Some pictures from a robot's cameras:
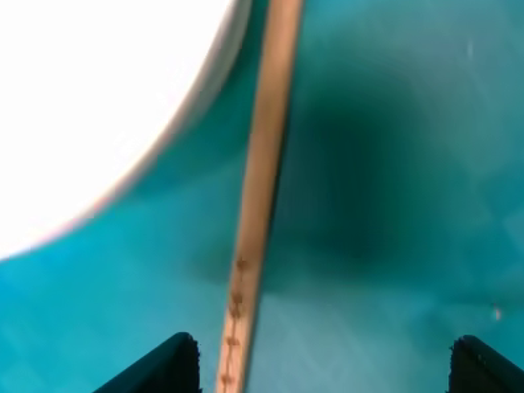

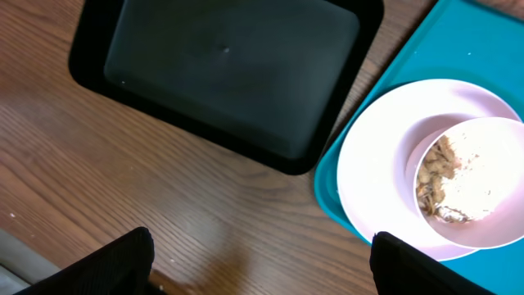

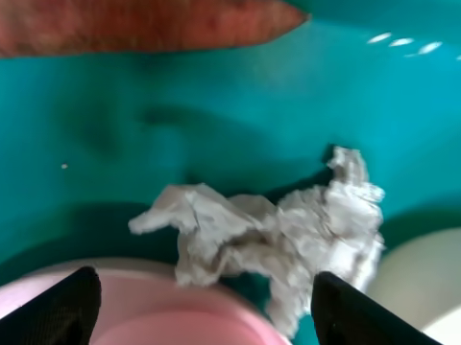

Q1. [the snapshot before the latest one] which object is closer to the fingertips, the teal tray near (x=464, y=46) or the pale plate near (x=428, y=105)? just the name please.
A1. pale plate

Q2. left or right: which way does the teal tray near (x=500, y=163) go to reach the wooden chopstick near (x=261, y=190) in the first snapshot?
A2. left

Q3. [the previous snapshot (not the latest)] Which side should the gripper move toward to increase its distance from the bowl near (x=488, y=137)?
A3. left

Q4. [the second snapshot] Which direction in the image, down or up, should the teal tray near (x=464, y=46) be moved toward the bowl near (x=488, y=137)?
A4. down

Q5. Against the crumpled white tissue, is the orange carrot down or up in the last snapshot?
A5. up

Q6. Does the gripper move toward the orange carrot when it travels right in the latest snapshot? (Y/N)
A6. N

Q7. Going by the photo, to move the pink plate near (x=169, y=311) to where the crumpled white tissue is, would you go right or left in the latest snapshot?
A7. right

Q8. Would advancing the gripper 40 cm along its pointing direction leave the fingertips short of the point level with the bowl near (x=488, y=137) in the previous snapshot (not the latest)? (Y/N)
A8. N

